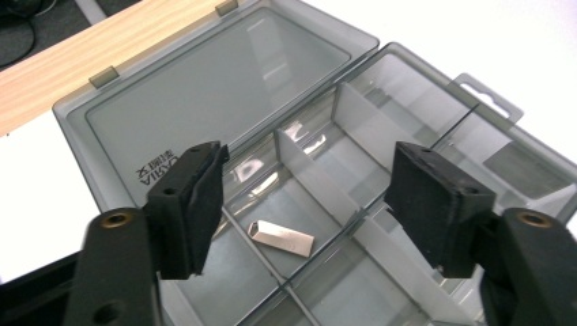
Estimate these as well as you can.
What depth would a depth sensor at the camera report for point (380, 184)? Answer in a sentence.
It's 0.187 m away.

Work out how far point (381, 125) is from the camera's viewpoint. Answer in a sentence.
I'd say 0.166 m.

Which is at a greater distance from the camera, point (298, 170) or point (249, 16)? Answer in a sentence.
I think point (249, 16).

Distance of point (328, 291) from the lens? Tell me briefly.
0.161 m or so.

Quick one: depth of point (515, 185)? Answer in a sentence.
It's roughly 0.178 m from the lens.

